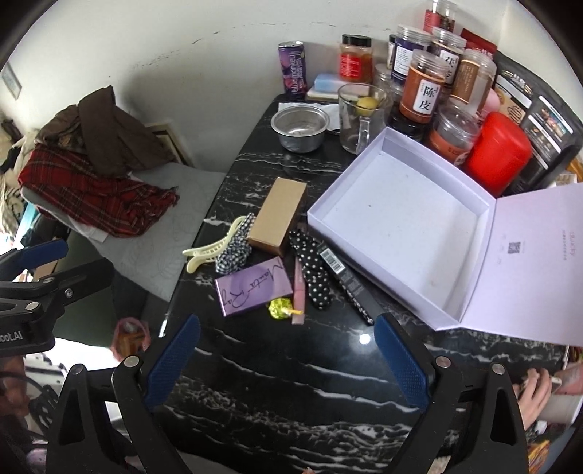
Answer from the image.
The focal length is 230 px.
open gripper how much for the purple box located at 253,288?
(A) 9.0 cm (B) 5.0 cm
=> (B)
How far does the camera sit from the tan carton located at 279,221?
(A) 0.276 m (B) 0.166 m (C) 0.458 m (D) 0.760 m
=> (A)
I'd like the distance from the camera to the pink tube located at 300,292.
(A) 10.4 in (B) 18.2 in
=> (A)
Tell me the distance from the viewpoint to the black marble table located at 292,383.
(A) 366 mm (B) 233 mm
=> (B)
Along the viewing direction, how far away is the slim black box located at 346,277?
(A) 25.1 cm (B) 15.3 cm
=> (A)
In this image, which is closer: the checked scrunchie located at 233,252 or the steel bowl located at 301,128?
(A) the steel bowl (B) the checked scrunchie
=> (B)
